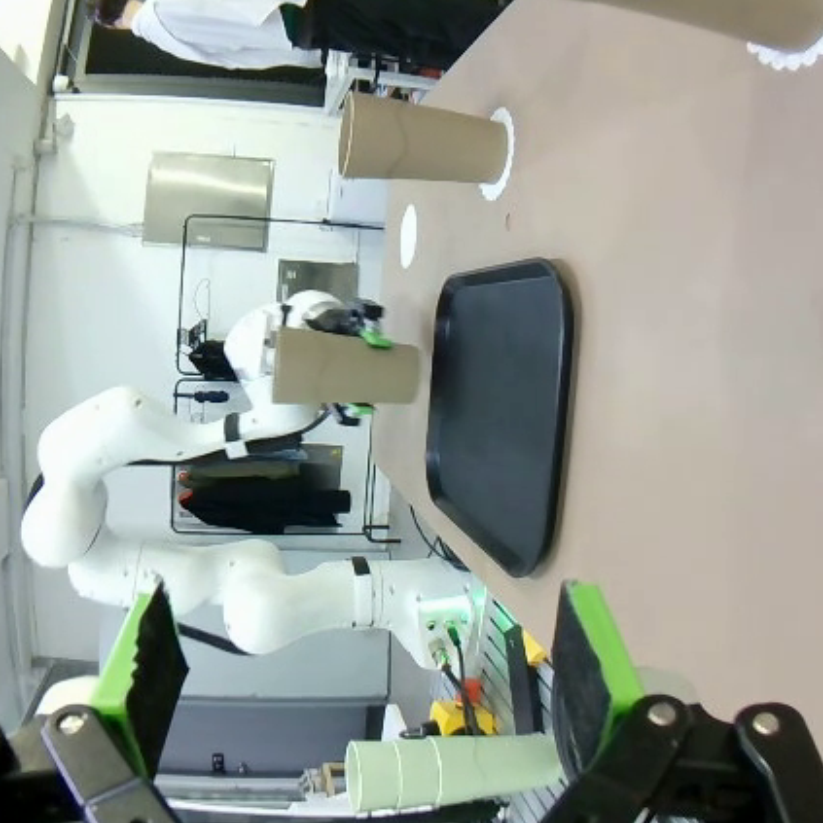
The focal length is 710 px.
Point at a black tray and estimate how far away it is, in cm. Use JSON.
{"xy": [500, 366], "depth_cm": 64.6}
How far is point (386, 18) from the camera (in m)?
2.219
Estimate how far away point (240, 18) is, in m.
2.124
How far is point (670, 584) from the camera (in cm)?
37.5
